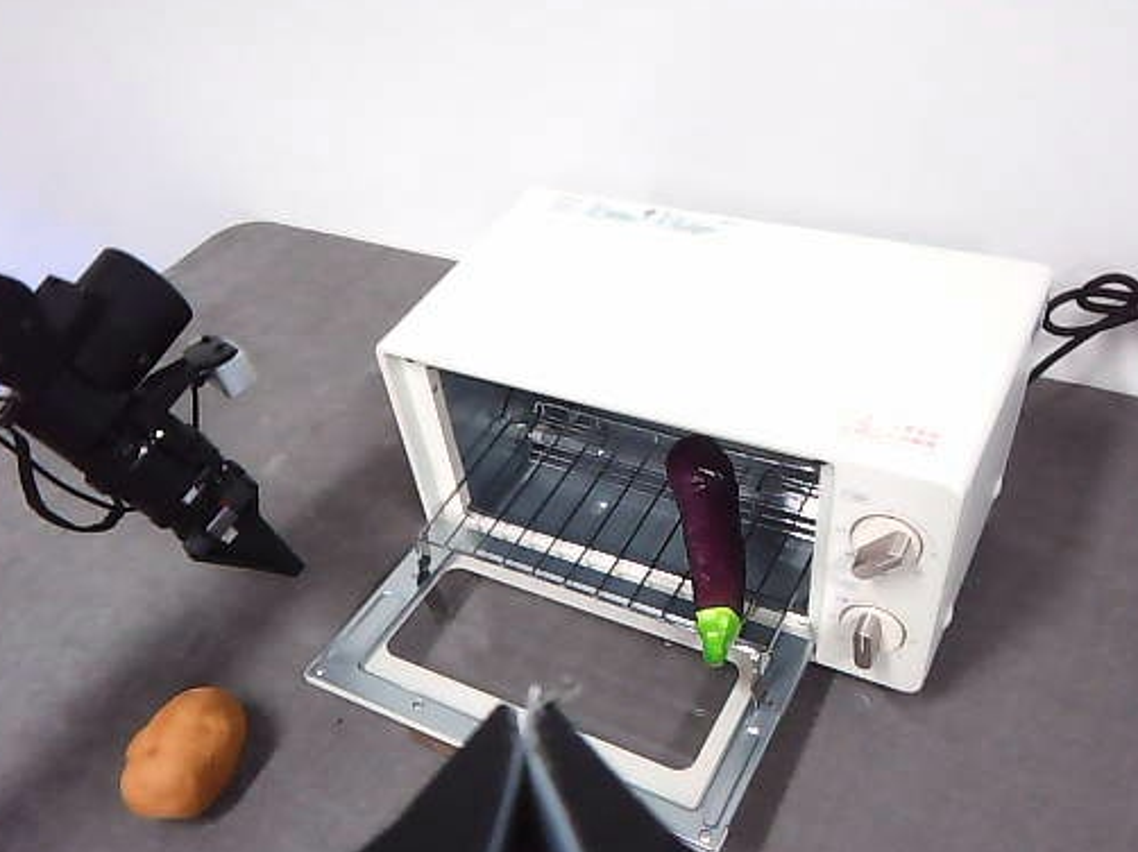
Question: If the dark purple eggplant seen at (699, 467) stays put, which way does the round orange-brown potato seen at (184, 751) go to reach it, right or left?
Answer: Right.

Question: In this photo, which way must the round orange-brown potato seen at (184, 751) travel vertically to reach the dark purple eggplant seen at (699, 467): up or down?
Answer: Up.

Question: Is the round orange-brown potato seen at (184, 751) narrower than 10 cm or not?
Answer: Yes.

